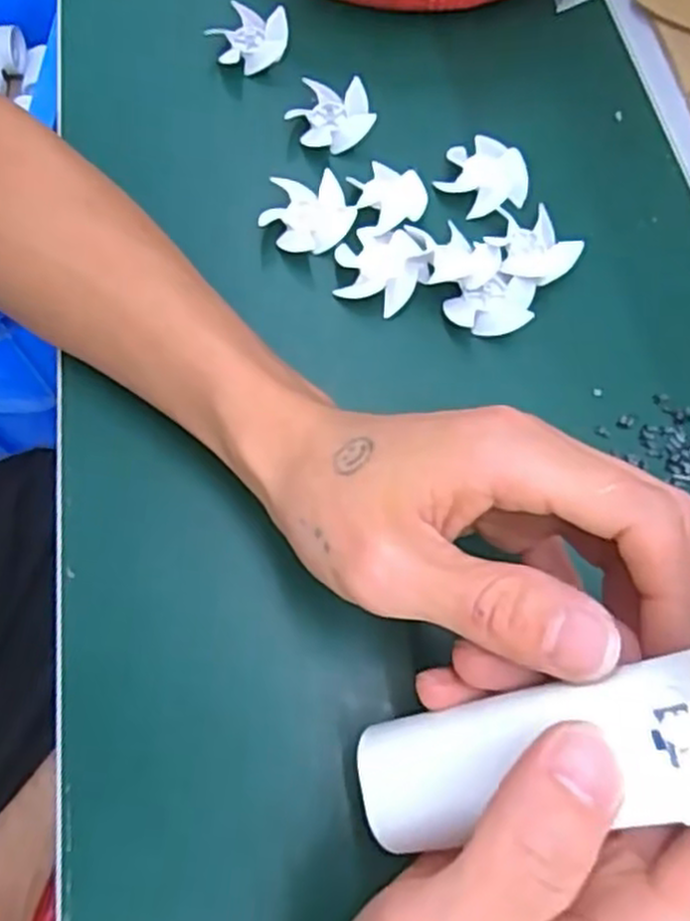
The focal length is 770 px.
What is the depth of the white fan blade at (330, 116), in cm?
37.9
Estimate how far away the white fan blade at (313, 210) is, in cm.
35.6
